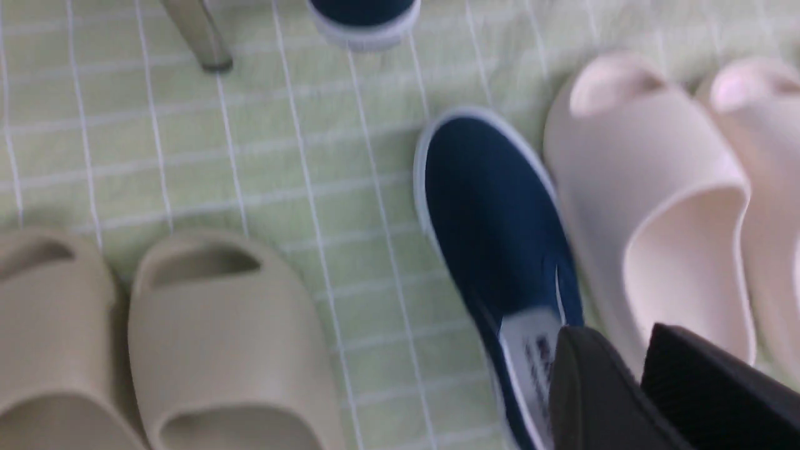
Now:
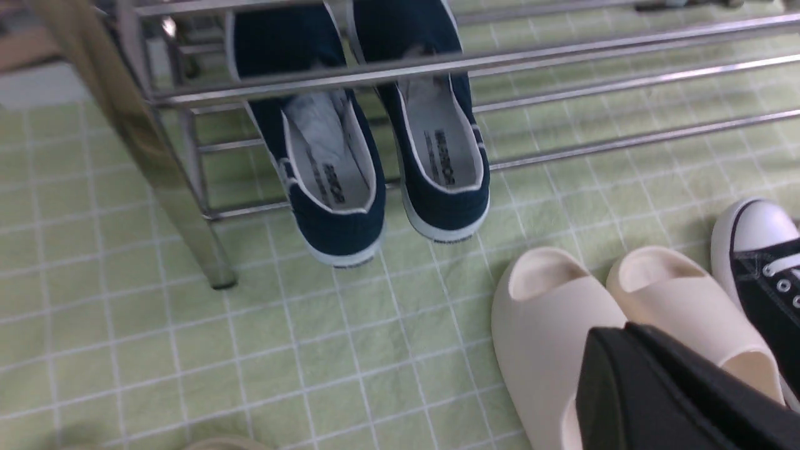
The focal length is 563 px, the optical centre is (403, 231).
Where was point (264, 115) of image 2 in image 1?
out of view
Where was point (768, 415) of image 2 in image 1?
on the gripper
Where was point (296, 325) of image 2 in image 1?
[306, 114]
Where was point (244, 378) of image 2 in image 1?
[243, 170]
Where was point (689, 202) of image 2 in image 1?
out of view
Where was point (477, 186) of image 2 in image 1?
out of view
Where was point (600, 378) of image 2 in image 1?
on the gripper
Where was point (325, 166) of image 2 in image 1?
out of view
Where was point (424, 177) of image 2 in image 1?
out of view
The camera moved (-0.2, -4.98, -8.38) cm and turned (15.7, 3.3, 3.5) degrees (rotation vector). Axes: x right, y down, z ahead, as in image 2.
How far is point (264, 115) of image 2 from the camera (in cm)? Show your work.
In image 1: out of view, so can't triangulate
Estimated depth ≈ 41.7 cm
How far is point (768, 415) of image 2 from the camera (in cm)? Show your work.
In image 1: it moves with the camera, so can't triangulate
Estimated depth ≈ 8.7 cm
